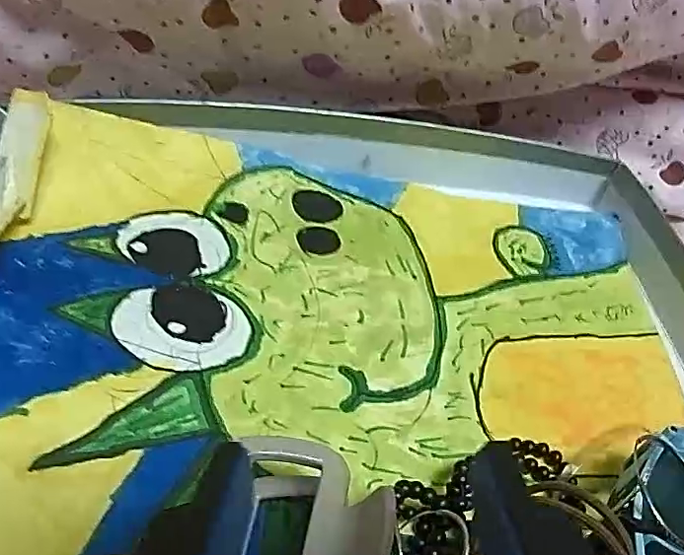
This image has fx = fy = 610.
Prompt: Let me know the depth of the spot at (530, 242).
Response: Around 30.9 cm.

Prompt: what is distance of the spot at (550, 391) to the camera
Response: Around 23.9 cm.

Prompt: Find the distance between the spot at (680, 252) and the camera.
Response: Around 28.4 cm.

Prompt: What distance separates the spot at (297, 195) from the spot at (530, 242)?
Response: Around 12.4 cm.

